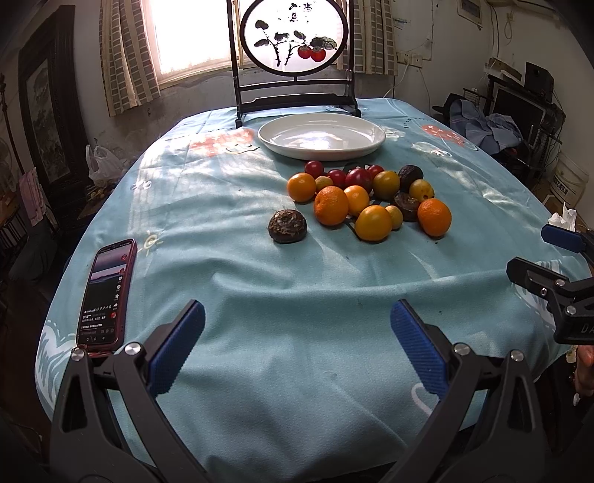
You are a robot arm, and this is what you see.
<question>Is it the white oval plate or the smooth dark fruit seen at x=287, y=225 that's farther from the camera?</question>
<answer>the white oval plate</answer>
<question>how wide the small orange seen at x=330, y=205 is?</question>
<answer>39 mm</answer>
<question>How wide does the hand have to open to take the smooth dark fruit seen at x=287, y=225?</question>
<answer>42 mm</answer>
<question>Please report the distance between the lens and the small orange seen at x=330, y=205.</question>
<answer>246 mm</answer>
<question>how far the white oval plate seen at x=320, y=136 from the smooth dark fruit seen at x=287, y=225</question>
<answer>301 mm</answer>
